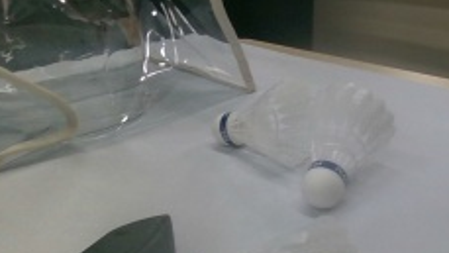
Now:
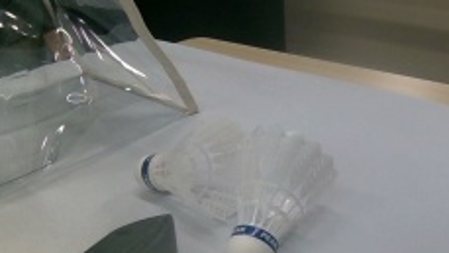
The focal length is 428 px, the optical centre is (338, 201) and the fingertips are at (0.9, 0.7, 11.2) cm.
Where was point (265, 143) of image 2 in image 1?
[338, 97]
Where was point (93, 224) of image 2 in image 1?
[176, 167]
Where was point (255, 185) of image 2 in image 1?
[329, 131]
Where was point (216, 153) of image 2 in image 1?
[284, 115]
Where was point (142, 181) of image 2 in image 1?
[219, 134]
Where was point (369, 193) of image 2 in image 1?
[417, 155]
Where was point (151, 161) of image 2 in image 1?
[229, 116]
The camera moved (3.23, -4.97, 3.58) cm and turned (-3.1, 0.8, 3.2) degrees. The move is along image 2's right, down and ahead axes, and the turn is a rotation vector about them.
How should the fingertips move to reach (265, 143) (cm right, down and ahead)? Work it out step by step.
Match in image 1: (338, 97)
Lens distortion: small
Without the rotation = (338, 97) rotated by (3.1, -0.8, -3.2) degrees = (325, 72)
Parallax in y = 72 - 143 = -71 px
Pixels from centre = 72 - 201 = -129 px
Depth = (focal length * move down - pixels from centre * move ahead) / parallax = (428 * (-4.97) - (-129) * 3.58) / (-71) = (-2127.16 - (-461.82)) / (-71) = -1665.34 / (-71) = 23.5 cm
Right of the camera = (x - centre x) * depth / focal length = (265 - 338) * 23.5 / 428 = -4.0 cm
Down from the camera = (y - centre y) * depth / focal length = (143 - 201) * 23.5 / 428 = -3.2 cm
From the fingertips = (right, down, depth) - fingertips = (-4.0, -3.2, 23.5) - (0.9, 0.7, 11.2) = (-4.9, -3.9, 12.3) cm
Between the fingers? no
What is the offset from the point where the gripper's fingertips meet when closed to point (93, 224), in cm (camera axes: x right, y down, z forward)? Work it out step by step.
Match in image 1: (176, 167)
Lens distortion: small
Without the rotation = (176, 167) rotated by (3.1, -0.8, -3.2) degrees = (166, 153)
Parallax in x = 166 - 93 = 73 px
Pixels from centre = 166 - 338 = -172 px
Depth = (focal length * move right - pixels from centre * move ahead) / parallax = (428 * 3.23 - (-172) * 3.58) / 73 = (1382.44 - (-615.76)) / 73 = 1998.2 / 73 = 27.4 cm
Right of the camera ~ -15.9 cm
Down from the camera ~ 1.5 cm
From the fingertips = (right, down, depth) - fingertips = (-15.9, 1.5, 27.4) - (0.9, 0.7, 11.2) = (-16.8, 0.8, 16.2) cm
Between the fingers? no
